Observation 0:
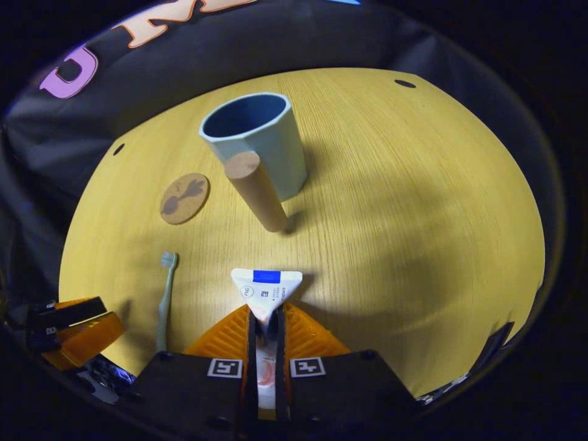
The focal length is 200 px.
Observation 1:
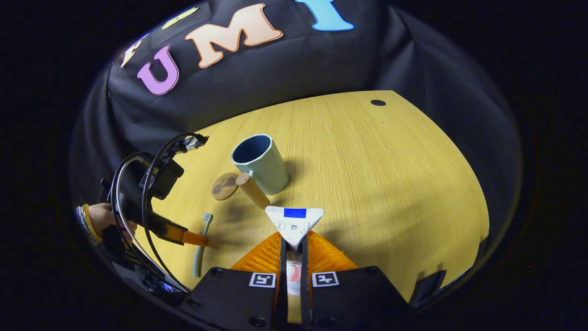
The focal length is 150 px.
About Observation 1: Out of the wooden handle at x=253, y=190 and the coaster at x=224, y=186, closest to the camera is the wooden handle.
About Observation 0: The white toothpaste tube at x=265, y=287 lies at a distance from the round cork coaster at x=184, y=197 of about 17.5 cm.
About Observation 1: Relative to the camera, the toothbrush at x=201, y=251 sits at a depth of 21.8 cm.
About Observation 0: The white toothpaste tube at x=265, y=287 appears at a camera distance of 13.0 cm.
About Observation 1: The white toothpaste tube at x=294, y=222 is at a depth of 12.7 cm.
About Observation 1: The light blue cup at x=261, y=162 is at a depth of 21.9 cm.
